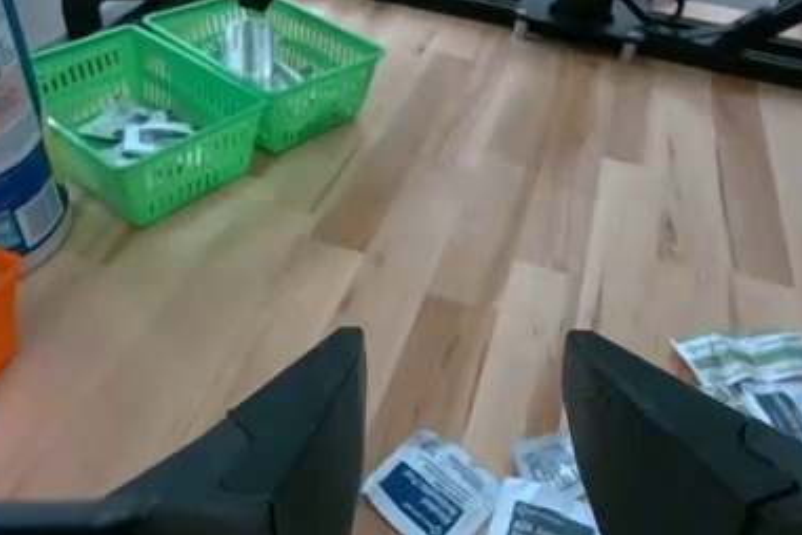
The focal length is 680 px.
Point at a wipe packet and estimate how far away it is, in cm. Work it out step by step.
Pixel: (430, 487)
Endpoints: (391, 455), (474, 530)
Size in pixels = √((474 - 391)² + (530 - 455)²) = 112 px
True size ≈ 4.9 cm
Depth = focal length × true size / size in pixels = 680 × 4.9 / 112 = 29.8 cm
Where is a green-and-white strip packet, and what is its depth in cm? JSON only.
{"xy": [775, 357], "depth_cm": 38.4}
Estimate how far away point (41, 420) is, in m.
0.313
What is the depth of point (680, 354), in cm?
37.8
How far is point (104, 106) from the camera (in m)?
0.500
